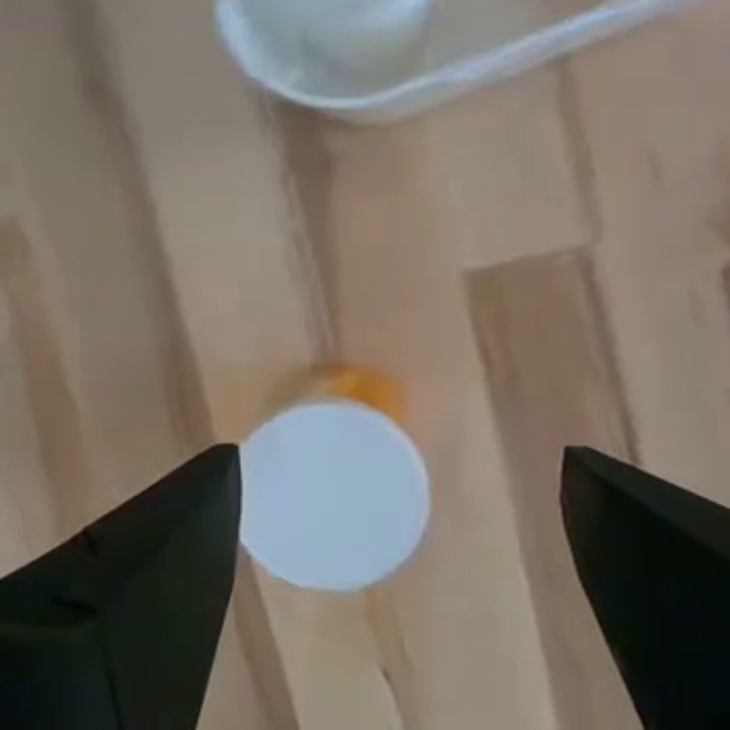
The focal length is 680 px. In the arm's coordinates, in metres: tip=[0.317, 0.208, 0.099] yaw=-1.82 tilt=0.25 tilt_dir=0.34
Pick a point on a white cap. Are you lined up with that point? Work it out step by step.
White cap: at (337, 503)
Going straight down, the gripper lands at: (427, 365)
Error right in the picture ≈ -0.018 m
Error up in the picture ≈ -0.020 m
Picture right, in the arm's axes = (cos(yaw), sin(yaw)) = (cos(-1.82), sin(-1.82)) = (-0.247, -0.969)
Picture up, in the arm's axes = (-sin(yaw), cos(yaw)) = (0.969, -0.247)
Move = error right × picture right + error up × picture up = -0.018 × (-0.247, -0.969) + (-0.020) × (0.969, -0.247) = (-0.015, 0.022) m
Goal = tip + move = (0.317, 0.208) + (-0.015, 0.022) = (0.302, 0.230) m
Distance to move = √((-0.015)² + 0.022²) = 0.027 m
Lined up (within 0.02 m)? 0.027 ≥ 0.02, so no
